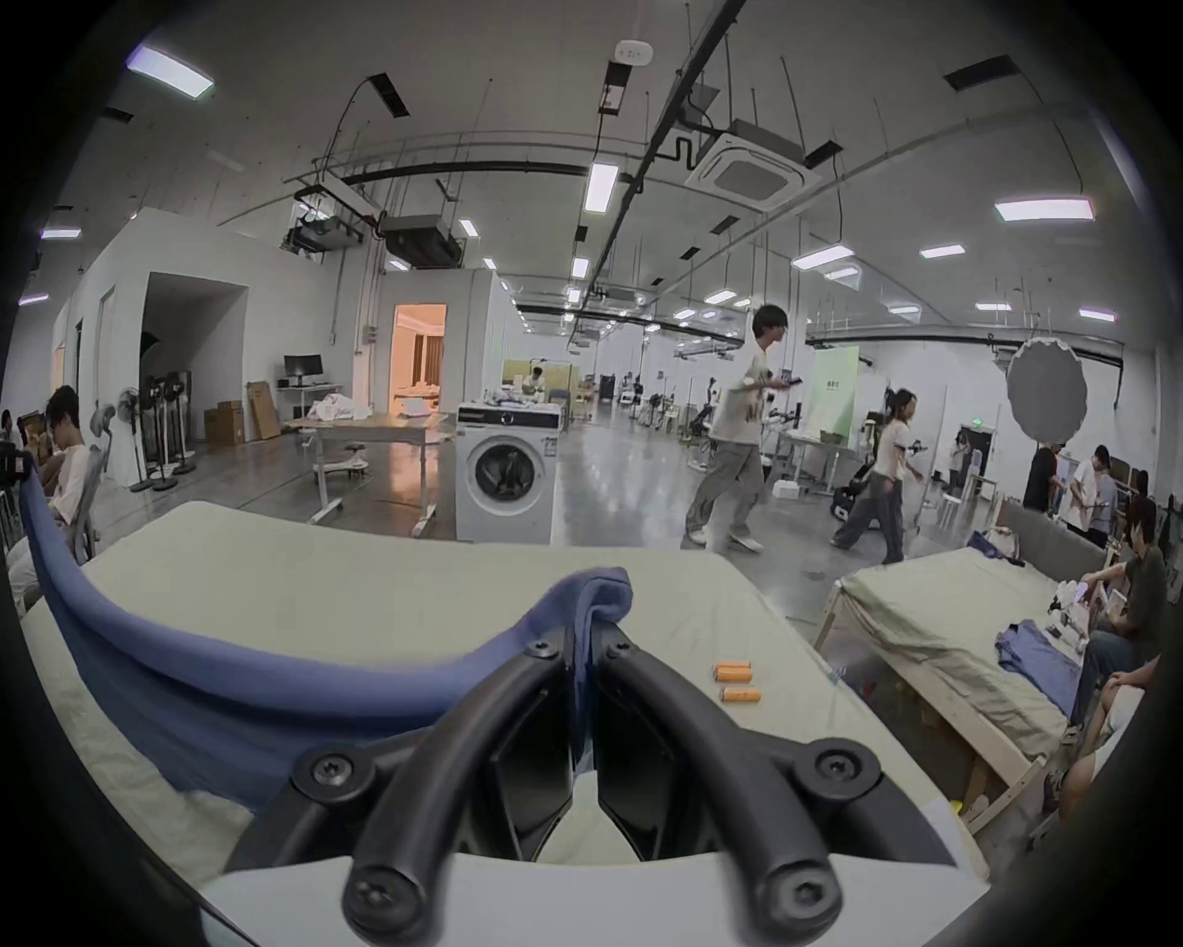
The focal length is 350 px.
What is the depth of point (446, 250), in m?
5.079
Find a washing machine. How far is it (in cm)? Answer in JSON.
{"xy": [507, 445], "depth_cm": 198.3}
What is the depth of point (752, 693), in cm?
48.4
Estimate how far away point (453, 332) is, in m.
6.112
